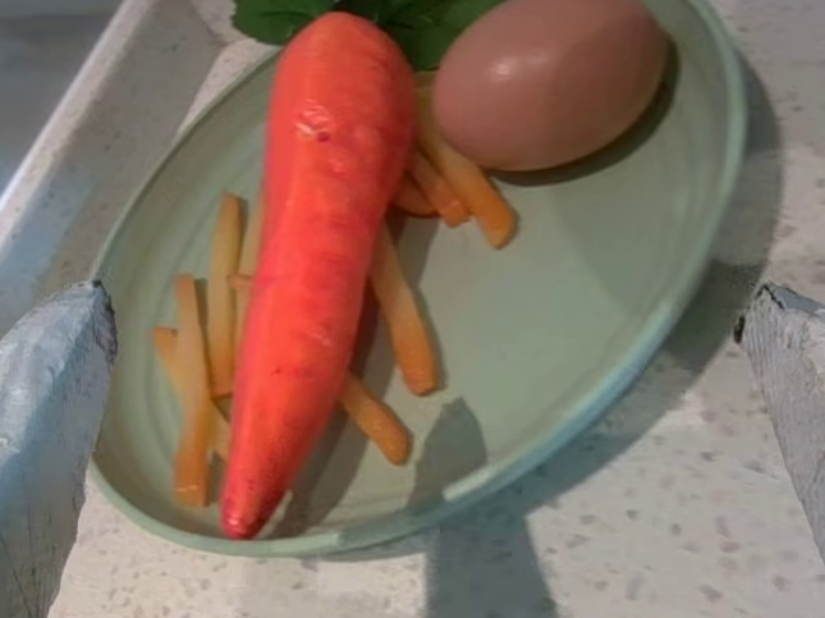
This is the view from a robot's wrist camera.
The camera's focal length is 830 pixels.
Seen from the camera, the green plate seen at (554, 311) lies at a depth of 20.1 cm.
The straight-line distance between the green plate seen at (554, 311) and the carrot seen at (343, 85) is 8.2 cm.
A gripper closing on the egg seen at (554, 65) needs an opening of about 5.8 cm.
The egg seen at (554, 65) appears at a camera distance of 19.9 cm.
